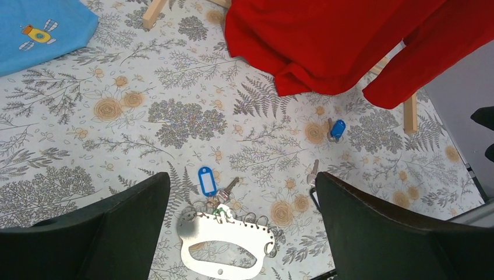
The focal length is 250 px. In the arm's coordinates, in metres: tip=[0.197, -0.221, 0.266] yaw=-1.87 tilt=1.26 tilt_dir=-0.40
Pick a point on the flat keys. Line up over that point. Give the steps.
Flat keys: at (231, 186)
Where the gripper would land: (195, 214)
Gap right in the picture ≈ 0.054 m
Gap up in the picture ≈ 0.046 m
Picture right, in the arm's axes = (cos(yaw), sin(yaw)) = (cos(-1.87), sin(-1.87)) = (-0.295, -0.956)
Picture up, in the arm's axes = (-sin(yaw), cos(yaw)) = (0.956, -0.295)
Move = gap right × picture right + gap up × picture up = 0.054 × (-0.295, -0.956) + 0.046 × (0.956, -0.295) = (0.028, -0.065) m
New position = tip + move = (0.197, -0.221) + (0.028, -0.065) = (0.225, -0.286) m
Distance to move = √(0.028² + (-0.065)²) = 0.071 m
Lined up already (within 0.02 m)? 0.071 ≥ 0.02, so no
